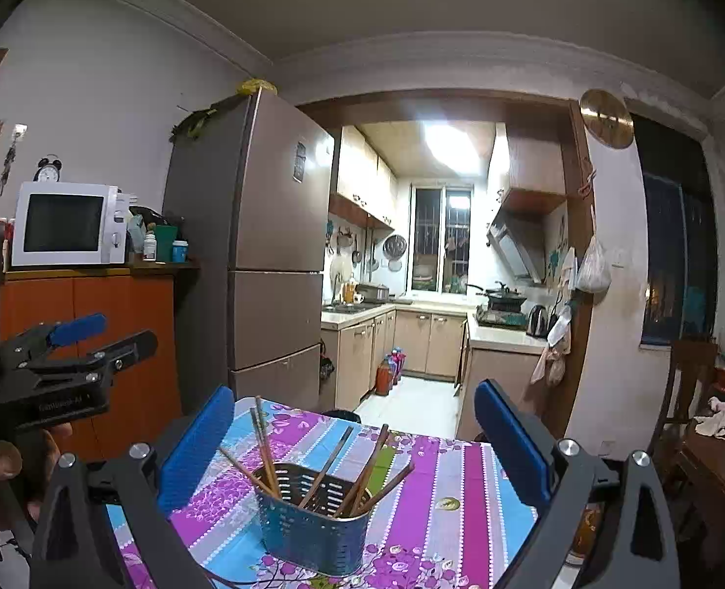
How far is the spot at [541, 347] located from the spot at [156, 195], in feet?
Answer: 7.0 ft
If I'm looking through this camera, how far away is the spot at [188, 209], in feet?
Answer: 3.5 ft
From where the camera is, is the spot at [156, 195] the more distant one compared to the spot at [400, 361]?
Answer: nope
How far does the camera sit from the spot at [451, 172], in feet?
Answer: 10.4 ft
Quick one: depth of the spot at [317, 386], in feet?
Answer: 4.8 ft
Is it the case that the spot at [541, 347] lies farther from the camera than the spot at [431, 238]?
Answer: nope
